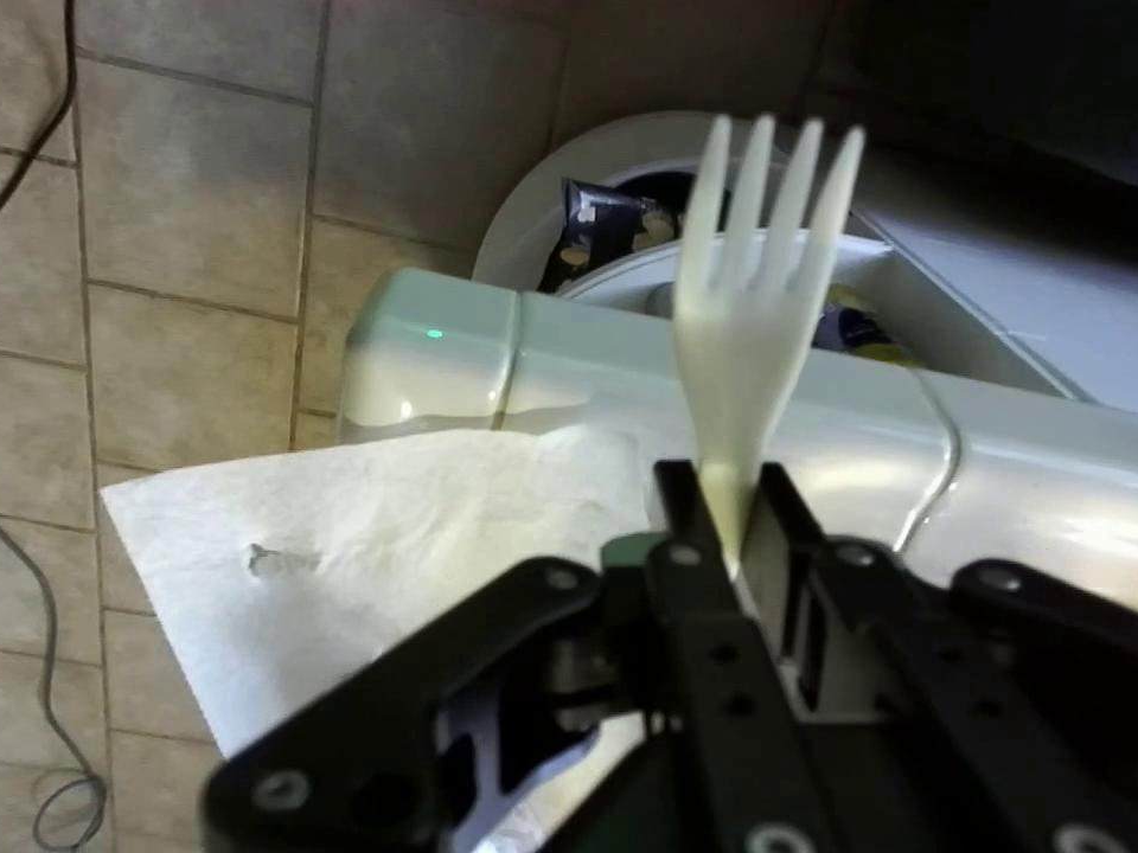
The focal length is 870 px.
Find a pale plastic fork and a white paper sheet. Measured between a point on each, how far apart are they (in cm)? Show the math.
Pale plastic fork: pixel (748, 331), depth ≈ 16.7 cm
White paper sheet: pixel (364, 521), depth ≈ 30.2 cm
Difference across the image ≈ 11.5 cm
Depth difference = 30.2 − 16.7 = 13.5 cm
Distance = √(difference across the image² + depth difference²) = √(11.5² + 13.5²) = 17.7 cm
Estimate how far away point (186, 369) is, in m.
1.337
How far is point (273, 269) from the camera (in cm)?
125.9
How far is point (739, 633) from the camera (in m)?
0.102
